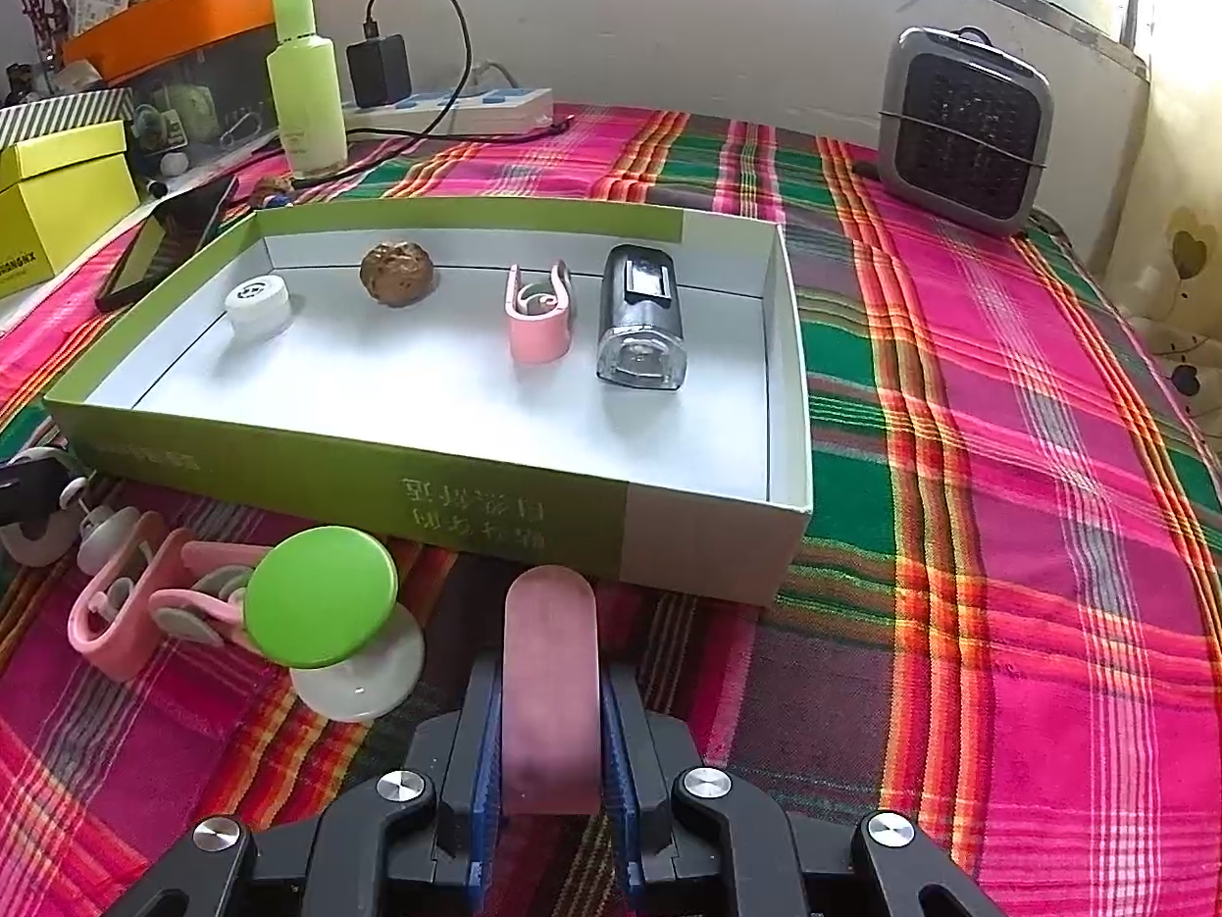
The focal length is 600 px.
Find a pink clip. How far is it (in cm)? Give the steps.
Location: (534, 309)
Endpoints: (506, 316), (571, 310)
Size in the image = √((571 - 506)² + (316 - 310)²) = 65 px
True size ≈ 2.1 cm
Depth = focal length × true size / size in the image = 600 × 2.1 / 65 = 19.4 cm
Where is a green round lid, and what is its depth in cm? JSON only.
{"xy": [322, 592], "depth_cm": 11.3}
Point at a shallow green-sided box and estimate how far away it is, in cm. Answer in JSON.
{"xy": [381, 420], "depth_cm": 18.7}
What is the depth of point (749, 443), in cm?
17.0
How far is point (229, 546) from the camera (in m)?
0.137
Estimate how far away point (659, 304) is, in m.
0.183
